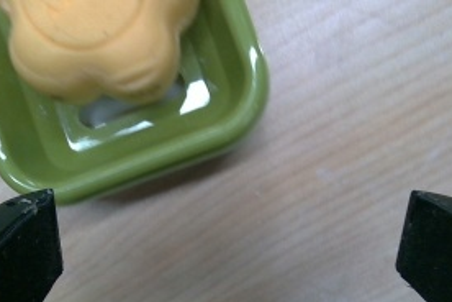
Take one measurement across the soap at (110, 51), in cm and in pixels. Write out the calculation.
Real span ≈ 5.0 cm
Edges: (9, 51), (179, 51)
Span in pixels = 179 − 9 = 170 px
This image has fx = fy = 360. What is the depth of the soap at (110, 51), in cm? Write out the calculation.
Depth = focal length × real span / span in pixels = 360 × 5.0 / 170 = 10.6 cm
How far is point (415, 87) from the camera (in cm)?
13.8
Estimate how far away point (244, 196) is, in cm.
14.5
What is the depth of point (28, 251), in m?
0.076
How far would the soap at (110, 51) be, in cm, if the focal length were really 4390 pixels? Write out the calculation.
Depth = focal length × real span / span in pixels = 4390 × 5.0 / 170 = 129.1 cm
